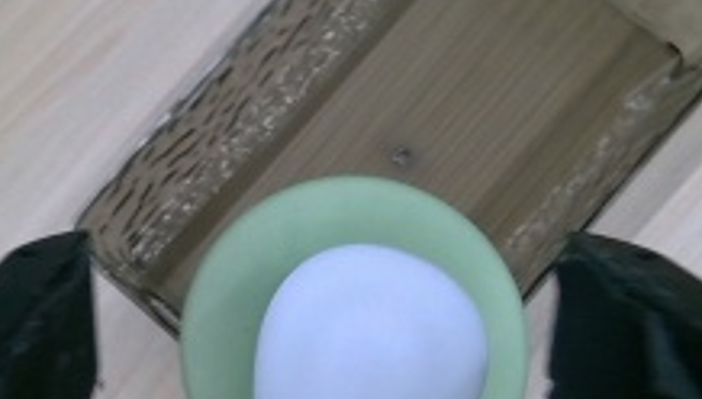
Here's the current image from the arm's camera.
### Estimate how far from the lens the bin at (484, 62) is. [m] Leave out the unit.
0.363

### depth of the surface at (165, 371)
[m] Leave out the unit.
0.332

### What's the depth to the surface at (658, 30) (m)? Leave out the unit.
0.363

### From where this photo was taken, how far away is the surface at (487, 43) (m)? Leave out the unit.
0.365

